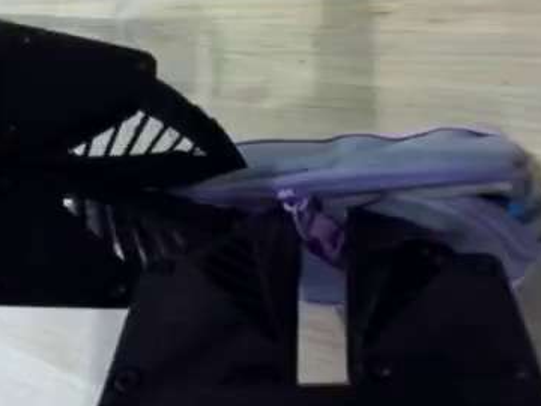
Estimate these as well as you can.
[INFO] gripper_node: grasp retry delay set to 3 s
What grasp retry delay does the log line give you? The grasp retry delay is set to 3 s.
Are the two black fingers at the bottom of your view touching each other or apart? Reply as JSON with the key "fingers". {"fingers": "apart"}
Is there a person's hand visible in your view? No, none is visible.
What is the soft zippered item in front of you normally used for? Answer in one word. Storage
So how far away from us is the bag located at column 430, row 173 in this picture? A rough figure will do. 0.19 m
